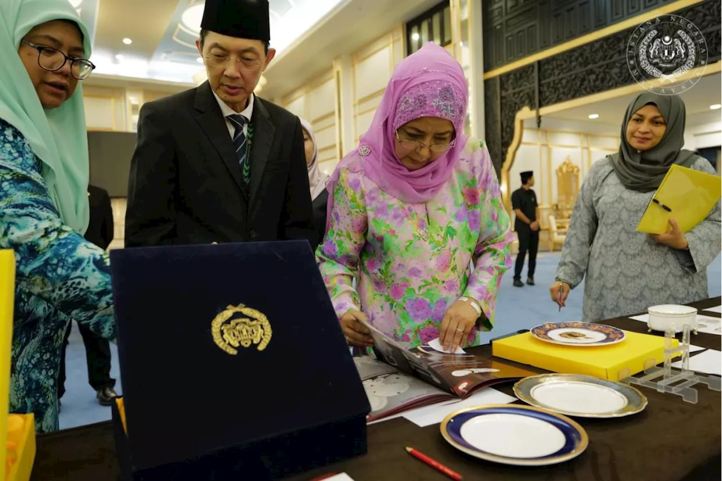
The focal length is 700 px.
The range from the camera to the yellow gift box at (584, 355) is 5ft.
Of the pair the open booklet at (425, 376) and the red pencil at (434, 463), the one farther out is the open booklet.
